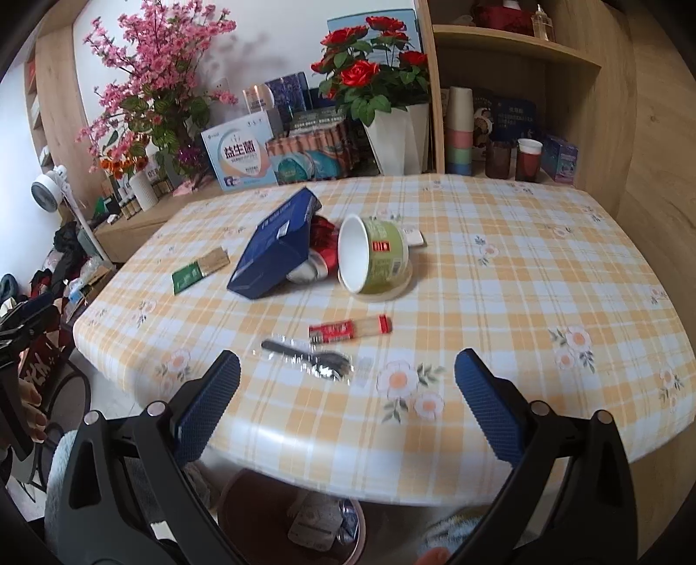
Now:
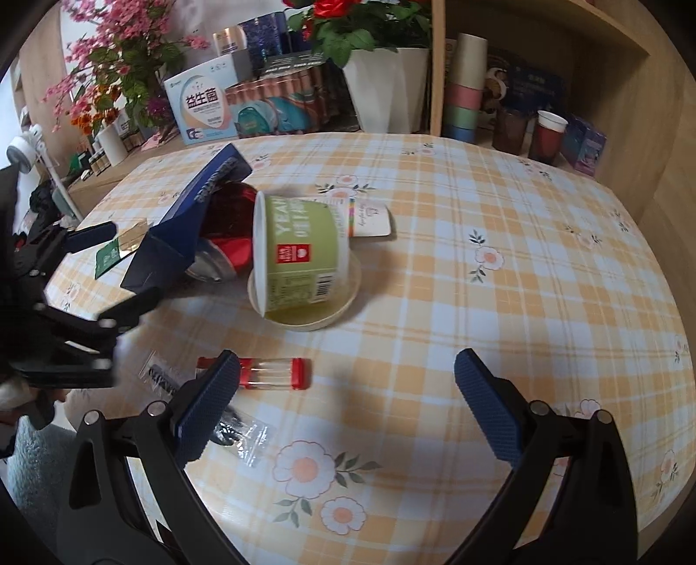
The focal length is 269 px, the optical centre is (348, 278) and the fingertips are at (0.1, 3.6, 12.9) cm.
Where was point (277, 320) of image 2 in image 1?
[367, 293]
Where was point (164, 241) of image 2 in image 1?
[291, 246]
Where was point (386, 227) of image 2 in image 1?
[420, 239]
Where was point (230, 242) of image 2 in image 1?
[323, 251]
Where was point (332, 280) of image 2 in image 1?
[400, 264]
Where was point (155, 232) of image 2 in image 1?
[284, 239]
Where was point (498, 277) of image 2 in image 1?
[496, 261]
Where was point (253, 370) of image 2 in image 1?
[353, 327]
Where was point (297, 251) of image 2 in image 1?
[382, 245]
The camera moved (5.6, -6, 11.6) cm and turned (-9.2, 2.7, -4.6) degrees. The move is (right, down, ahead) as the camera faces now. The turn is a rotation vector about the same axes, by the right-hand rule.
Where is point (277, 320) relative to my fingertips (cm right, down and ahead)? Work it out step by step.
Match in image 1: (367, 293)
Lens distortion: small
Without the rotation = (367, 293) rotated by (9.2, -2.7, 4.6) degrees = (355, 251)
Shift in x = 355 - 277 = 78 px
Pixels from centre = 355 - 348 = 7 px
Depth = (focal length * move right - pixels from centre * move ahead) / shift = (269 * 5.6 - 7 * 11.6) / 78 = (1506.4 - 81.2) / 78 = 1425.2 / 78 = 18.3 cm
Right of the camera ~ -5.0 cm
Down from the camera ~ 2.9 cm
From the fingertips = (right, down, depth) - fingertips = (-5.0, 2.9, 18.3) - (0.1, 3.6, 12.9) = (-5.1, -0.7, 5.4) cm
If I closed now, would that point be between the fingertips? no
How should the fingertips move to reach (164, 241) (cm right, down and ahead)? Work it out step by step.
Match in image 1: (291, 246)
Lens distortion: too large to triangulate
Depth ~ 15.5 cm
Right of the camera ~ -13.0 cm
Down from the camera ~ -2.6 cm
From the fingertips = (right, down, depth) - fingertips = (-13.0, -2.6, 15.5) - (0.1, 3.6, 12.9) = (-13.1, -6.2, 2.6) cm
If I closed now, would that point be between the fingertips? no
